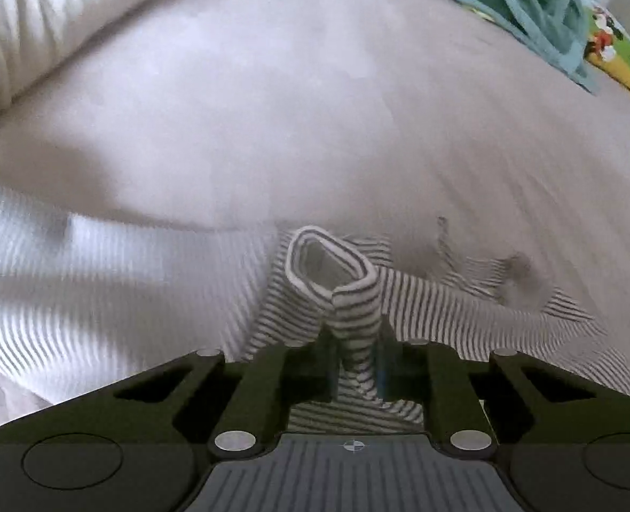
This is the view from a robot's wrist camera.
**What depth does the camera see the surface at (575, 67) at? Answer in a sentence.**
Looking through the camera, the surface at (575, 67) is about 24.4 inches away.

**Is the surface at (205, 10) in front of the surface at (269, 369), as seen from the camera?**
no

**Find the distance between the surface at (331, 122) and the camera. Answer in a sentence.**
The distance between the lens and the surface at (331, 122) is 11.9 inches.

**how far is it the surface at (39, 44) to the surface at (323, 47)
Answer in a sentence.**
The surface at (39, 44) and the surface at (323, 47) are 10.8 inches apart.

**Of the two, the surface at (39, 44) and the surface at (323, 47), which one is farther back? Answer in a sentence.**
Comparing the surface at (323, 47) and the surface at (39, 44), the more distant object is the surface at (323, 47).

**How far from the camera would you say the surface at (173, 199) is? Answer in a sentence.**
From the viewpoint of this photo, the surface at (173, 199) is 8.8 inches away.

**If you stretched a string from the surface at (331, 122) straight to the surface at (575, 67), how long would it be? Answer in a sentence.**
The Euclidean distance from the surface at (331, 122) to the surface at (575, 67) measures 25.8 inches.

